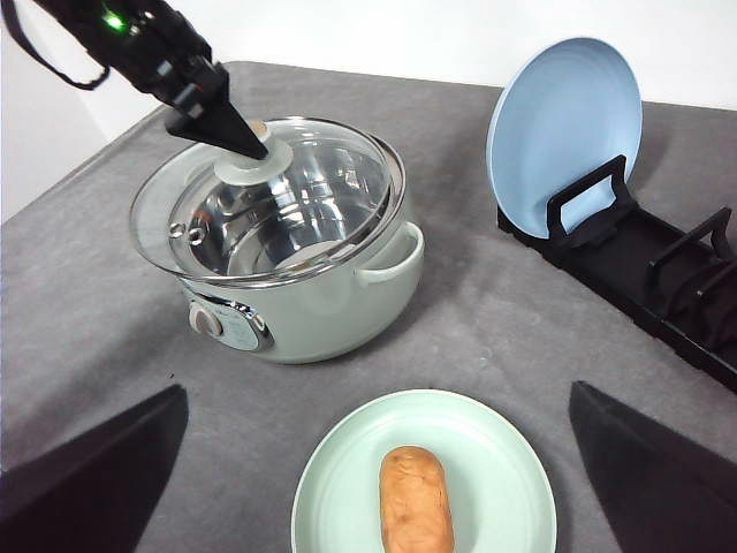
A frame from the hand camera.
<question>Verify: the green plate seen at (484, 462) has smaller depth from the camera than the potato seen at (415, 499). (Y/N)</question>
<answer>N</answer>
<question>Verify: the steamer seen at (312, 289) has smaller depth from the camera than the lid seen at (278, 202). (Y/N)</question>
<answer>Y</answer>
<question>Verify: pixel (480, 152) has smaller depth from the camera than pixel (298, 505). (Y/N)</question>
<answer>N</answer>
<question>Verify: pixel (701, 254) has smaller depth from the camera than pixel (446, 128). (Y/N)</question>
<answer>Y</answer>
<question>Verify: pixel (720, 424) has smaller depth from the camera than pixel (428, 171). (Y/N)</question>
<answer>Y</answer>
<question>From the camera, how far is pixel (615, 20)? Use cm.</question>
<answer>68.2</answer>
